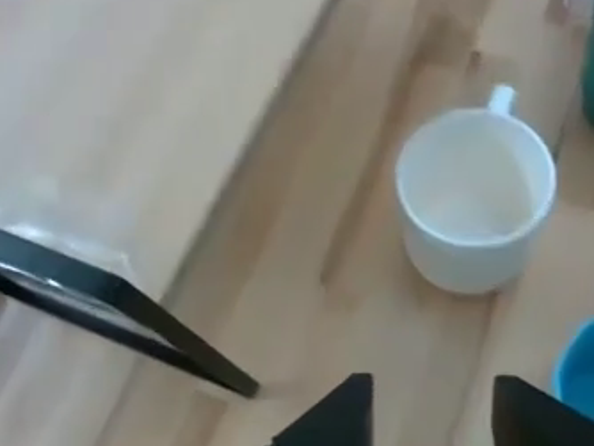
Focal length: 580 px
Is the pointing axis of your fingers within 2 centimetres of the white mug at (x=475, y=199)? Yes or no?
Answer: No.
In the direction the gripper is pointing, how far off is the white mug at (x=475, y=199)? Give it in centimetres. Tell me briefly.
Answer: Around 27.8 centimetres to go.
